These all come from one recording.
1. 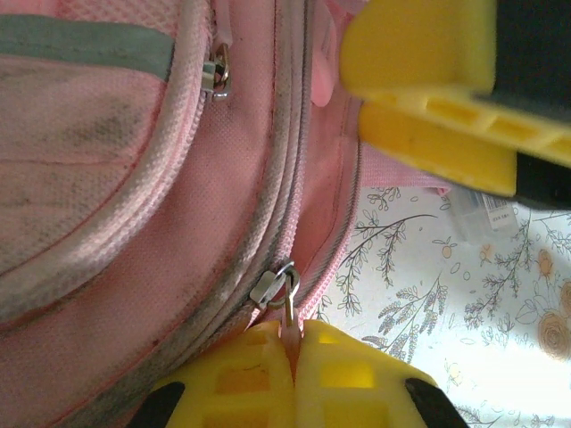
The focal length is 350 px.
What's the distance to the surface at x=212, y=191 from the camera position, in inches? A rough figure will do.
About 3 in.
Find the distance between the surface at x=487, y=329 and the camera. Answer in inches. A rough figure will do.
About 9 in.
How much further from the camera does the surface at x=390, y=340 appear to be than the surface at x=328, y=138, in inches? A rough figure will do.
About 2 in.
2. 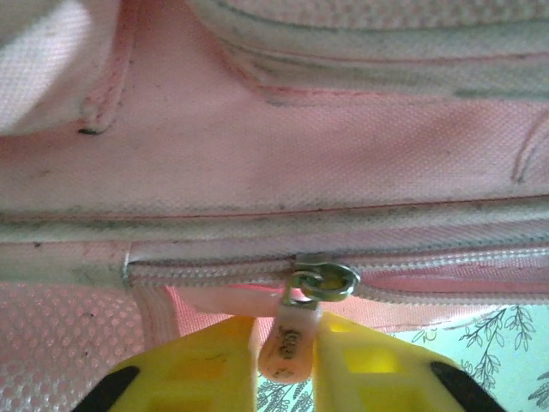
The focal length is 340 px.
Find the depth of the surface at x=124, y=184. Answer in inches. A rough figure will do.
About 3 in.
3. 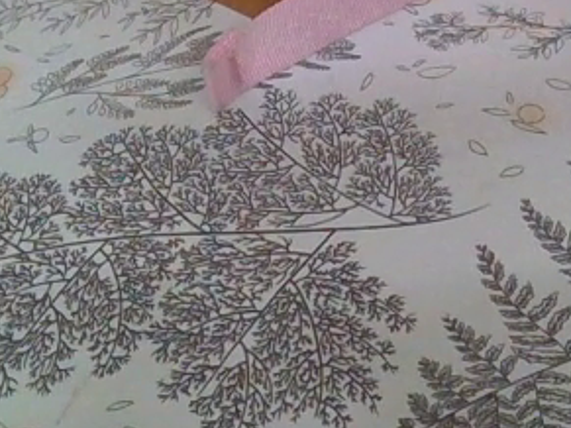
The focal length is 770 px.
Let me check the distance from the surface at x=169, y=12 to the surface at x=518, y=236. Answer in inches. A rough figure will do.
About 6 in.
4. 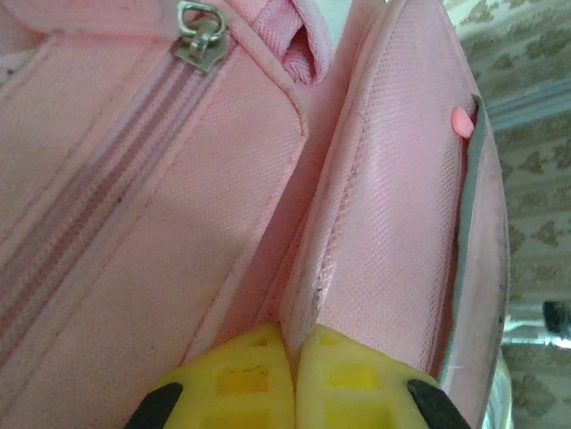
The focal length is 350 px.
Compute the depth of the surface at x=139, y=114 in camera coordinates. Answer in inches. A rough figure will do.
About 3 in.
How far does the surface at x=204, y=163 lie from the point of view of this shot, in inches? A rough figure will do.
About 3 in.
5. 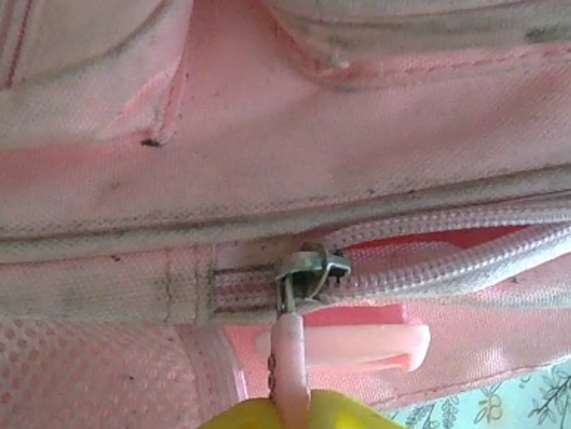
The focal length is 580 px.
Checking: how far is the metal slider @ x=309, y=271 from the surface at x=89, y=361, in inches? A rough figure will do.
About 2 in.
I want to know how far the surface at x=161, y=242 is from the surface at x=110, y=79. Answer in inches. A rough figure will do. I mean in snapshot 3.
About 3 in.
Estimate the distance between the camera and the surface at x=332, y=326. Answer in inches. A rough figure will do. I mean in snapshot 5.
About 5 in.
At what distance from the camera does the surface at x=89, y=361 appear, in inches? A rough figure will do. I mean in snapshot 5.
About 5 in.
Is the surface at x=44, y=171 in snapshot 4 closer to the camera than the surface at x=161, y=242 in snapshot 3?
Yes.
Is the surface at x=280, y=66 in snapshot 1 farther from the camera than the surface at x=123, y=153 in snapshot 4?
Yes.
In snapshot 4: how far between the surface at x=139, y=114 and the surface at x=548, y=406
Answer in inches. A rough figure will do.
About 31 in.
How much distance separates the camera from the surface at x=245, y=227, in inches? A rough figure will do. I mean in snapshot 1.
About 4 in.
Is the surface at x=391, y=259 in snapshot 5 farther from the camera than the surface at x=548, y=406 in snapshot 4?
No.
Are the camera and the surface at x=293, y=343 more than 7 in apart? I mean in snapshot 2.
No.
